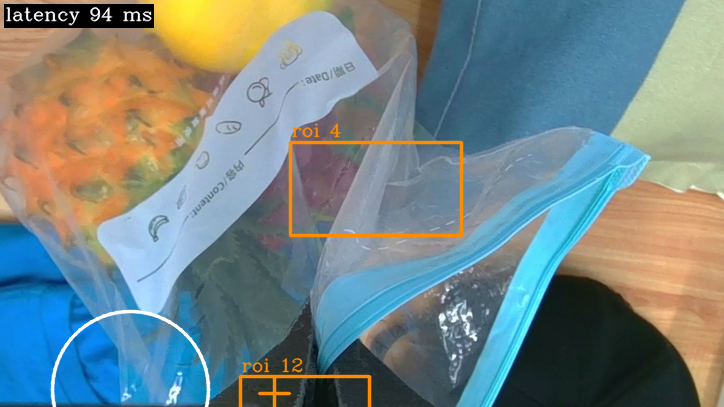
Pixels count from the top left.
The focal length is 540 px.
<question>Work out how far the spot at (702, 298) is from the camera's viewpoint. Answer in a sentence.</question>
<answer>As far as I can tell, the spot at (702, 298) is 43.9 centimetres from the camera.</answer>
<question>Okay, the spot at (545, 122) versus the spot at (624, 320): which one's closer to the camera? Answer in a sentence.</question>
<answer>Depth-wise, of the spot at (545, 122) and the spot at (624, 320), the nearer is the spot at (545, 122).</answer>
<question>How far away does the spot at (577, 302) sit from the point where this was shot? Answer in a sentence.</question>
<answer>The distance between the camera and the spot at (577, 302) comes out to 33.2 centimetres.</answer>
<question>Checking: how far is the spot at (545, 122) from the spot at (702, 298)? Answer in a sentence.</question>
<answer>The vector from the spot at (545, 122) to the spot at (702, 298) has a length of 27.8 centimetres.</answer>
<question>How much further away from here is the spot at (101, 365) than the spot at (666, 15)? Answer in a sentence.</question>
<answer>Subtracting the depth of the spot at (666, 15) from that of the spot at (101, 365) gives 6.1 centimetres.</answer>
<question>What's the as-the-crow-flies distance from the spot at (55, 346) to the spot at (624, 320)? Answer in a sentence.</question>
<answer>Measured in 3D, the distance from the spot at (55, 346) to the spot at (624, 320) is 34.0 centimetres.</answer>
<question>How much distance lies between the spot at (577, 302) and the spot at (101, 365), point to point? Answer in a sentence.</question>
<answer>Measured point to point, the spot at (577, 302) and the spot at (101, 365) are 29.0 centimetres apart.</answer>
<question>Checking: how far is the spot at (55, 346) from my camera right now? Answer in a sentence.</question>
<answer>The spot at (55, 346) is at a depth of 29.4 centimetres.</answer>
